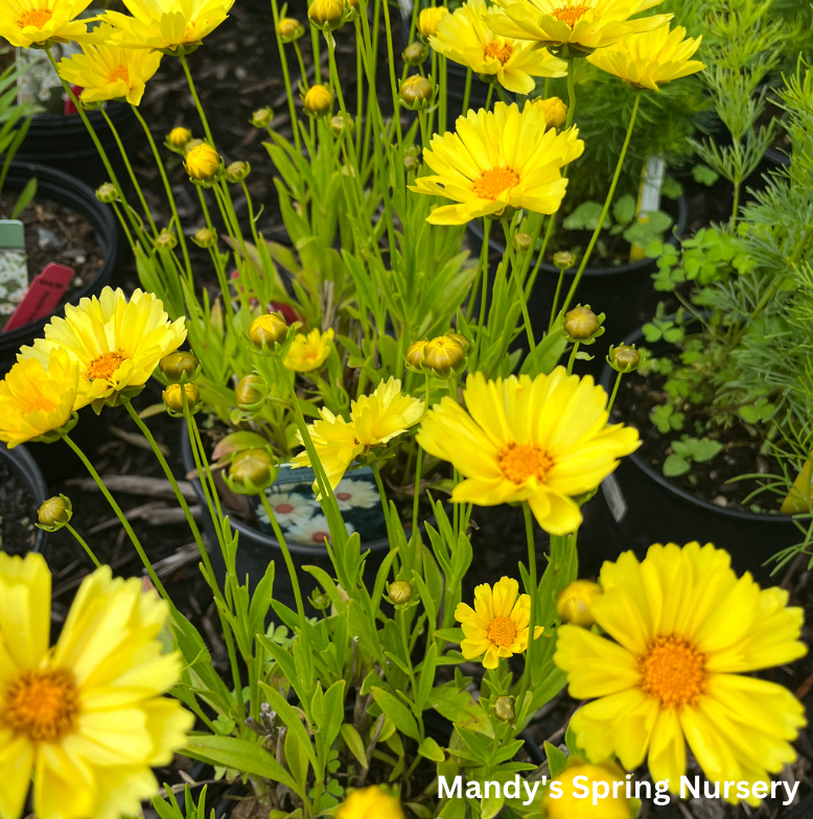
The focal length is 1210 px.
Not the length, the width: how wide is the yellow daisy-like bloom @ [686, 667]? I need it in centimetres.
5.5
Not the length, the width: how wide is the orange flower center @ [673, 672]? I need it in centimetres.
1.5
At what distance from the camera does the orange flower center @ [673, 672] appear? I need it in centimetres.
26.3
